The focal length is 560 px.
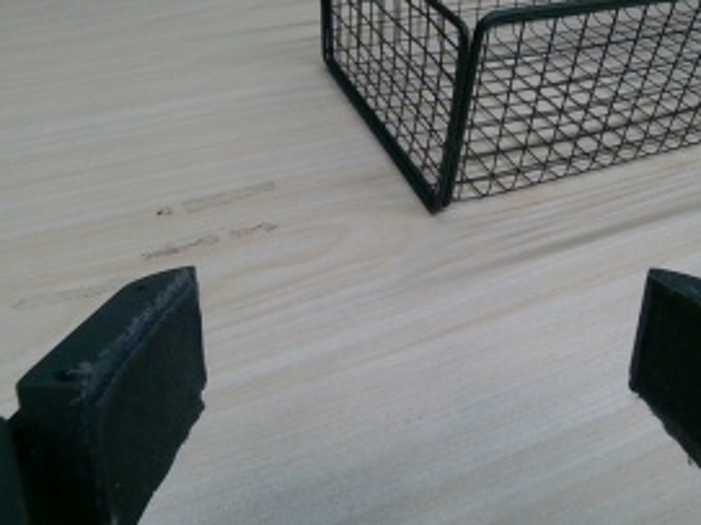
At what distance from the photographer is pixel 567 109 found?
0.957 feet

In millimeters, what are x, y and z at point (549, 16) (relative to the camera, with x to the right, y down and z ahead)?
(67, -83, 186)

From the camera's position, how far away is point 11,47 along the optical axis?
1.152ft

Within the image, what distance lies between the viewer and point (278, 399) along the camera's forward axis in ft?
0.586

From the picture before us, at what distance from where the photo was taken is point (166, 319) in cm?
8.4

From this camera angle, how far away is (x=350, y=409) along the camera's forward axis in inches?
6.91

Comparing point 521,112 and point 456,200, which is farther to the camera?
point 521,112

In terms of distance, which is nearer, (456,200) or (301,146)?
(456,200)

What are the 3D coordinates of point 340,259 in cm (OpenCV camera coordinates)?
(-0.4, -0.1, 22.1)

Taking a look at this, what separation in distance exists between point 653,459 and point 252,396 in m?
0.123

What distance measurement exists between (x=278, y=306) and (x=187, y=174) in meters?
0.092

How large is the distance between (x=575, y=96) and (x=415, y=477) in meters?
0.235

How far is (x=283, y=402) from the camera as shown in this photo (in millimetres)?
177

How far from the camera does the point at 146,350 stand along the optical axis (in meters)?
0.078

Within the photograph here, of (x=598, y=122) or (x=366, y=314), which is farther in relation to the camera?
(x=598, y=122)

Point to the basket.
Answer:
(601, 71)

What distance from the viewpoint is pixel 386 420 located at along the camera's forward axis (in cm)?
17.2

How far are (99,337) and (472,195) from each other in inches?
7.76
